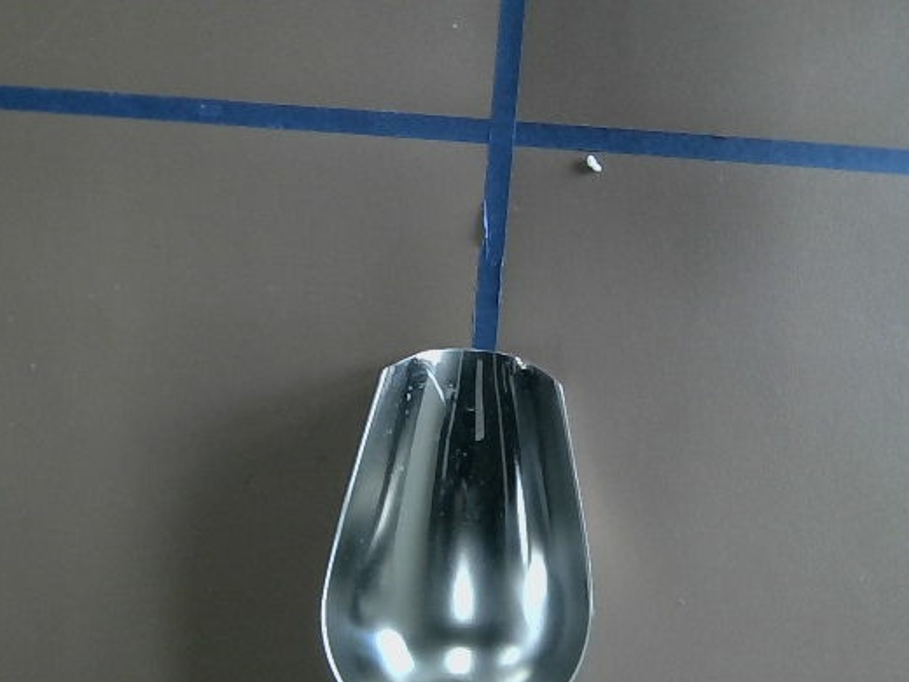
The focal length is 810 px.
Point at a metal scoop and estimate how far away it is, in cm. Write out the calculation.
Pixel: (458, 560)
Edges: (326, 594), (589, 594)
Size in pixels = 589 - 326 = 263 px
Actual size ≈ 9.8 cm
Depth = focal length · actual size / size in pixels = 810 · 9.8 / 263 = 30.2 cm
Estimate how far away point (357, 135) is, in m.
0.331
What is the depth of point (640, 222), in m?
0.330
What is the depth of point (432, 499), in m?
0.312
